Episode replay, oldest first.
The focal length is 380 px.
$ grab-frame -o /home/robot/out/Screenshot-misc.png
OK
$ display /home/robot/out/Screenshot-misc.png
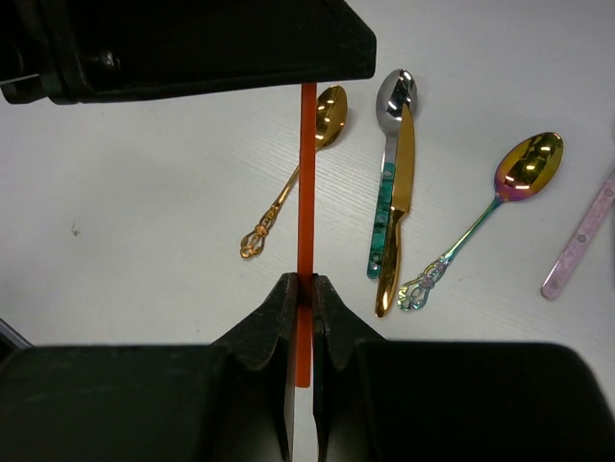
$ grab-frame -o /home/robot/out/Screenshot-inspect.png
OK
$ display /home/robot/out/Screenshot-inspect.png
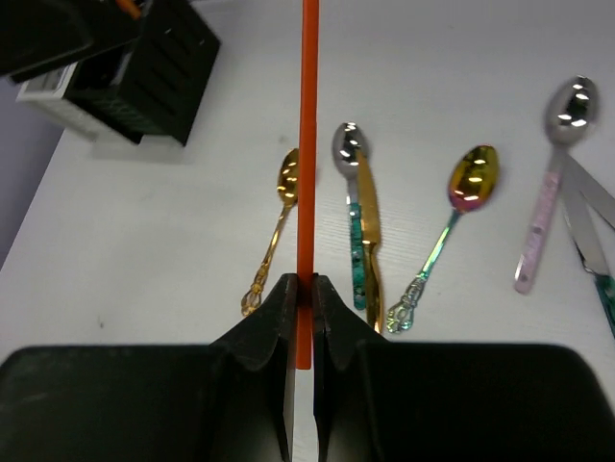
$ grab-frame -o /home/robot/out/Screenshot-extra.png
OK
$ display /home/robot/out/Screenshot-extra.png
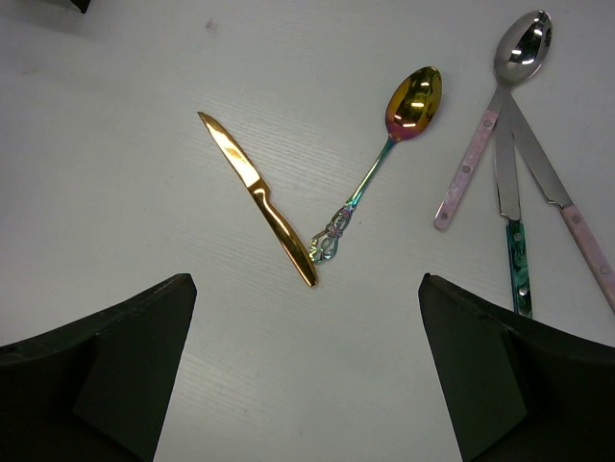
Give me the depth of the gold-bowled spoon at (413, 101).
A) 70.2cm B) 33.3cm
B)
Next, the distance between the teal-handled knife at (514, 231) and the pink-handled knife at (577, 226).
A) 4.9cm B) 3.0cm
A)
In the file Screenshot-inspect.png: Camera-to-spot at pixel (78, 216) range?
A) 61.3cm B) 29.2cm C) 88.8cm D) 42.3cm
A)
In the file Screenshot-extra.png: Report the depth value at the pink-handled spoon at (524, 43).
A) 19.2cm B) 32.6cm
B)
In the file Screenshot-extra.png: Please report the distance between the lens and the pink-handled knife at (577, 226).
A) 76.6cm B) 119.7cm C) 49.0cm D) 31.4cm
D)
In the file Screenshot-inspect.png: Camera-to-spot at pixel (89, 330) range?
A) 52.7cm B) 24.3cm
A)
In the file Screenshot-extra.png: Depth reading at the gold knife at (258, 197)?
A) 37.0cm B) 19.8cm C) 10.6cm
A)
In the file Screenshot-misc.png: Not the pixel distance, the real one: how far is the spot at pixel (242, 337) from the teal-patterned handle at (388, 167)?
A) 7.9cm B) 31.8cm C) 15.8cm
B)
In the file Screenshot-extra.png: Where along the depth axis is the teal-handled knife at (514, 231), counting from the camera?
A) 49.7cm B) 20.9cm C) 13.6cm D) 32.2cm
D)
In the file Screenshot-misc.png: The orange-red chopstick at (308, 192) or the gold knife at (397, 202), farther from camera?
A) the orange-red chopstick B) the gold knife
B)
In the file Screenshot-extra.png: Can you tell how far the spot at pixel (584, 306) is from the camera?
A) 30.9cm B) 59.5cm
A)
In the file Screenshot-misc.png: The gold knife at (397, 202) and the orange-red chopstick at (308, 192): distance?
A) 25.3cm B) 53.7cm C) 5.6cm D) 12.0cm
A)
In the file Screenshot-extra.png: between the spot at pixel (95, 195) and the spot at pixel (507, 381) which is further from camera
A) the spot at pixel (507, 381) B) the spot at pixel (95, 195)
B)
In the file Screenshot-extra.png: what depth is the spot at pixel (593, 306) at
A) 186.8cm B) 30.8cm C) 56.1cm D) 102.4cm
B)
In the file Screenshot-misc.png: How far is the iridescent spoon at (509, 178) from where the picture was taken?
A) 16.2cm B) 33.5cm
B)
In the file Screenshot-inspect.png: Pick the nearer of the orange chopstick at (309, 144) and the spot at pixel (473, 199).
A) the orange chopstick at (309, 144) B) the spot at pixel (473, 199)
A)
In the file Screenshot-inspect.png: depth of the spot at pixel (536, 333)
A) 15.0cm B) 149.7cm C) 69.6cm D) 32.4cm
D)
